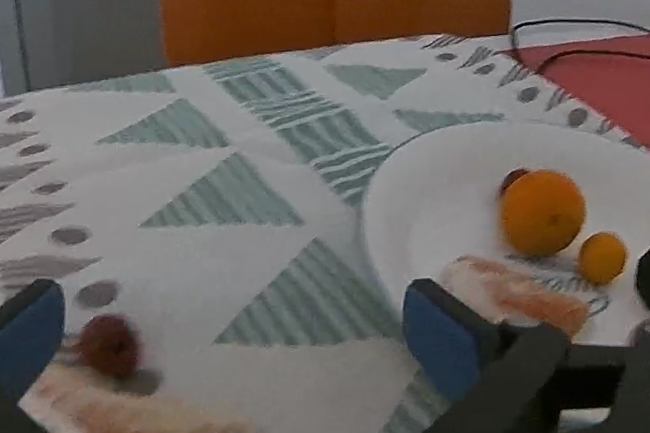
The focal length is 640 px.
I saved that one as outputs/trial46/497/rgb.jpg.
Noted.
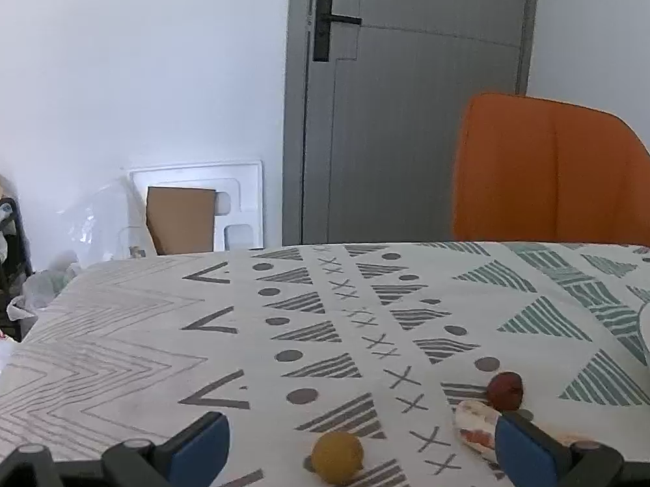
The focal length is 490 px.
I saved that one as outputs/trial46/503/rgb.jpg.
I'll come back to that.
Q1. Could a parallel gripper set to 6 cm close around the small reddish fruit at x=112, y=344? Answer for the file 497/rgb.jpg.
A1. Yes

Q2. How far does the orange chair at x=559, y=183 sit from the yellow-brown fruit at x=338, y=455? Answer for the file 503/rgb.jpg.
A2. It comes to 73.6 cm.

